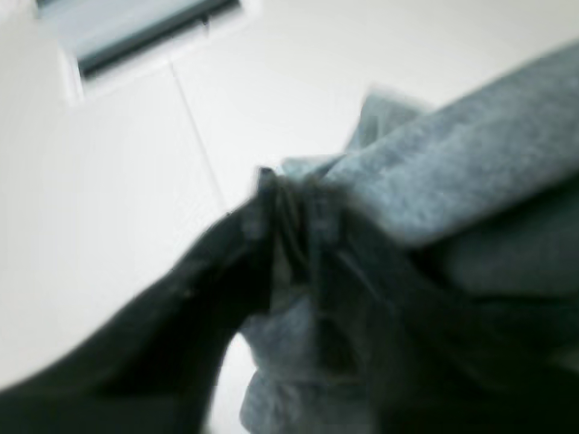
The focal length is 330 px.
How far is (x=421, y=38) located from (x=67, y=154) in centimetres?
36.0

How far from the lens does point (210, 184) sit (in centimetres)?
28.4

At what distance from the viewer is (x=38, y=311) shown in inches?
11.36

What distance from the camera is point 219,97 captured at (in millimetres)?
317

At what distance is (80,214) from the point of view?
31.1cm

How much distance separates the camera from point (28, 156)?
36.0cm

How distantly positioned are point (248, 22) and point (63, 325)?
0.337 m

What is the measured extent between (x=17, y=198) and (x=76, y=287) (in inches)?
5.38

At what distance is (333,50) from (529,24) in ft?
0.514

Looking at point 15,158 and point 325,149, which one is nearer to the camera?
point 325,149

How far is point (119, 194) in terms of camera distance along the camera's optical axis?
30.7 centimetres

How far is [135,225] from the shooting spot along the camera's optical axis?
0.290 meters

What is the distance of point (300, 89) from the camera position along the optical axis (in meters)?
0.293

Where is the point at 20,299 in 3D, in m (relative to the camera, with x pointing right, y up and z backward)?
(-0.242, -0.075, -0.297)

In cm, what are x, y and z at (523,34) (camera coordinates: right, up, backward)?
(18.3, 14.4, -25.2)

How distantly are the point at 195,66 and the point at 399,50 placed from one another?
20.2 cm

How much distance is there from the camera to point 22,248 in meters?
0.314

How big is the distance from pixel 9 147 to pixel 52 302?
0.676ft

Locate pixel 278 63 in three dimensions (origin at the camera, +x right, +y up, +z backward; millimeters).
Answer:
(-10, 145, -311)
